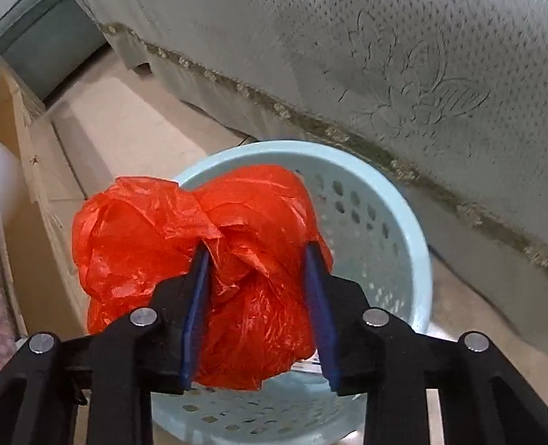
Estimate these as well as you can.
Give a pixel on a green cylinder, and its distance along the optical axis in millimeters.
I don't see any green cylinder in this image.
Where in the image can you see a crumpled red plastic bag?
(237,254)
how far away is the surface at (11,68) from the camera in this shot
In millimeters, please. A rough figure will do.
767 mm
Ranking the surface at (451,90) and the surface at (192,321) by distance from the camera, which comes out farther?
The surface at (451,90)
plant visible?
No
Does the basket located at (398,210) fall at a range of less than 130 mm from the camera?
No
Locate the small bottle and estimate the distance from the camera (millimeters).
I'd need a view that shows the small bottle, and this one doesn't.
